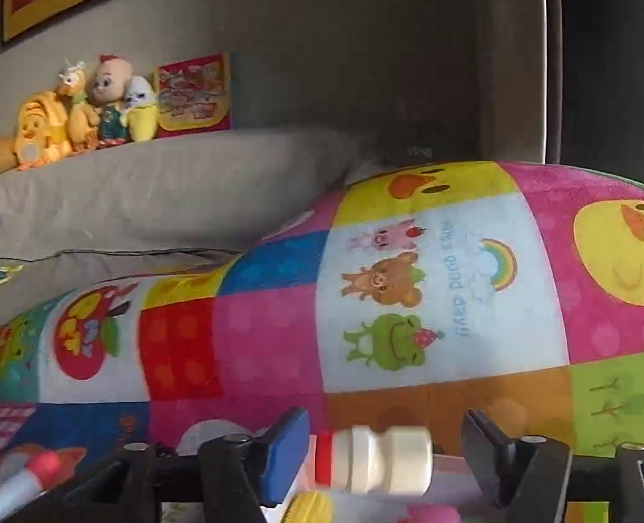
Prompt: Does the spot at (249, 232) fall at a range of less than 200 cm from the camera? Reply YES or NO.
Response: YES

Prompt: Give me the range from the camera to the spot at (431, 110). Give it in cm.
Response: 105.9 cm

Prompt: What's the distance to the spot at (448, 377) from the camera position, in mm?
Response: 341 mm

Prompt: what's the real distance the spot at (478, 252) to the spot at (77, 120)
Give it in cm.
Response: 141.3 cm

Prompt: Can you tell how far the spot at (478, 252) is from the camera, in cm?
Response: 37.6 cm

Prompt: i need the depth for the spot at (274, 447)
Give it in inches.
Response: 3.7 in

